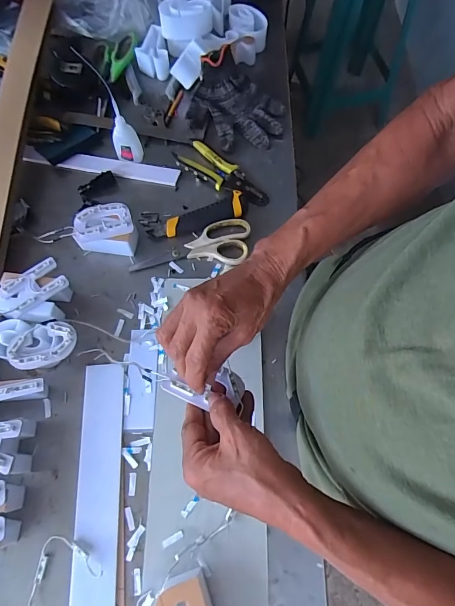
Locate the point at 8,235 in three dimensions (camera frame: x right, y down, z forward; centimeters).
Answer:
(-34.1, -10.5, 58.6)

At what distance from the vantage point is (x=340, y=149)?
1.596 metres

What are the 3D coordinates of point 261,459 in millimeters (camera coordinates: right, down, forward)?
(27, 122, 294)

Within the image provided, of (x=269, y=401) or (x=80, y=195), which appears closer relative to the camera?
(x=269, y=401)

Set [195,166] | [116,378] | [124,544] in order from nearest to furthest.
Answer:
[124,544] < [116,378] < [195,166]

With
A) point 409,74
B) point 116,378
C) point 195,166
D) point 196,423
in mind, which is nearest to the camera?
point 196,423

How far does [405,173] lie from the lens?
1.153 feet

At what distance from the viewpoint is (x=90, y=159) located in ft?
2.078

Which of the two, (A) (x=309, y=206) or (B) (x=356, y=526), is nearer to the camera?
(B) (x=356, y=526)

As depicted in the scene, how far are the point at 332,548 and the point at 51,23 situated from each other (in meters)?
0.993

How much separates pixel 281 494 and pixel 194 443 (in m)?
0.088

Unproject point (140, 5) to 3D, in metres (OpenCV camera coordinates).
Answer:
(-0.166, -0.566, 0.715)

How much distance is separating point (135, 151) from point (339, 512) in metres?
0.582

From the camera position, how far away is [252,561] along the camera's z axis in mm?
424

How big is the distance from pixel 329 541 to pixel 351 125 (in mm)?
1666

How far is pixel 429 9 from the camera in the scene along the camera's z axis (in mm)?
1457

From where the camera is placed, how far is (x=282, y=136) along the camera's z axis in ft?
2.169

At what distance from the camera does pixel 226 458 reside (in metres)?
0.303

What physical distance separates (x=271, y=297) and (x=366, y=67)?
1.871 meters

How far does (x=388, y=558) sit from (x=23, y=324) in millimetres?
472

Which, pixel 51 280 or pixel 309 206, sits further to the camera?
pixel 51 280

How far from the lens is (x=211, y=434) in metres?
0.346

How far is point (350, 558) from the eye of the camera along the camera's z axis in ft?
0.862
